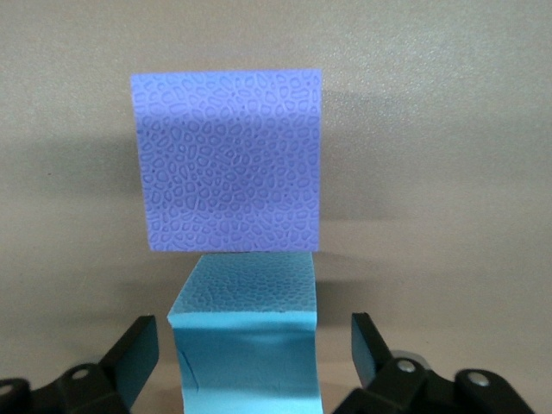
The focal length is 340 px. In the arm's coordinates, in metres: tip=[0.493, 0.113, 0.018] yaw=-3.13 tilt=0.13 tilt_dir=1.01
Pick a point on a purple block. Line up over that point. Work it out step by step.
Purple block: pixel (228, 140)
Spot straight below the gripper: (256, 329)
Error right in the image: about -0.001 m
Error up in the image: about 0.092 m
Image right, in the arm's axes = (cos(yaw), sin(yaw)) = (cos(-3.13), sin(-3.13)) = (-1.000, -0.012)
Image up, in the arm's axes = (-sin(yaw), cos(yaw)) = (0.012, -1.000)
Move = error right * image right + error up * image up = -0.001 * (-1.000, -0.012) + 0.092 * (0.012, -1.000) = (0.002, -0.092) m
Target = tip + move = (0.493, 0.113) + (0.002, -0.092) = (0.495, 0.021) m
Distance to move = sqrt(0.002^2 + (-0.092)^2) = 0.092 m
Already lined up (within 0.02 m)? 0.092 >= 0.02, so no
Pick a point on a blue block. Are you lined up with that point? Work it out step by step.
Blue block: pixel (242, 316)
Spot straight below the gripper: (256, 329)
Error right in the image: about 0.000 m
Error up in the image: about 0.029 m
Image right, in the arm's axes = (cos(yaw), sin(yaw)) = (cos(-3.13), sin(-3.13)) = (-1.000, -0.012)
Image up, in the arm's axes = (-sin(yaw), cos(yaw)) = (0.012, -1.000)
Move = error right * image right + error up * image up = 0.000 * (-1.000, -0.012) + 0.029 * (0.012, -1.000) = (0.000, -0.029) m
Target = tip + move = (0.493, 0.113) + (0.000, -0.029) = (0.493, 0.084) m
Distance to move = sqrt(0.000^2 + (-0.029)^2) = 0.029 m
Lined up (within 0.02 m)? 0.029 >= 0.02, so no
